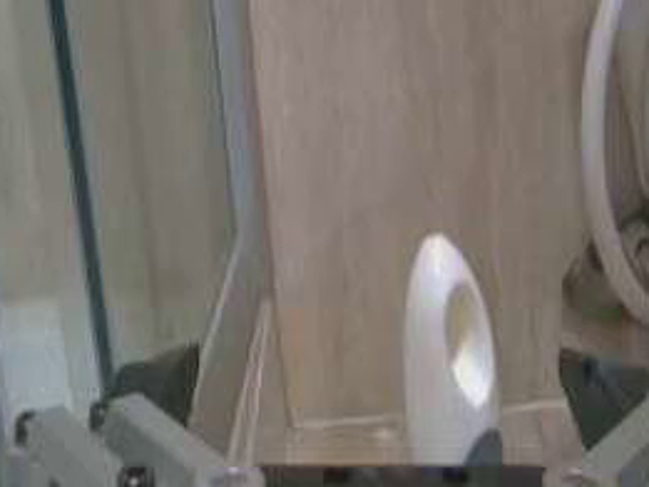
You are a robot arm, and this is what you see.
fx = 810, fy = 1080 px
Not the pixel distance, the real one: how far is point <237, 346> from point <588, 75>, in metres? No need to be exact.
I get 0.34 m.
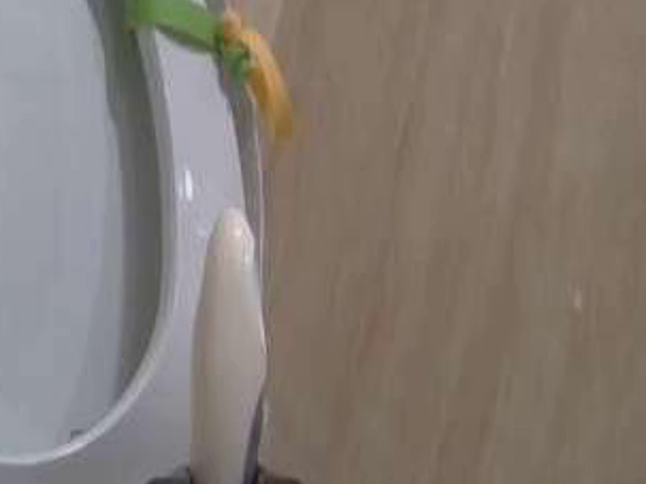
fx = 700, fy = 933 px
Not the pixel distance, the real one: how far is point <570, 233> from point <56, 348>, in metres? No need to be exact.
I get 0.51 m.
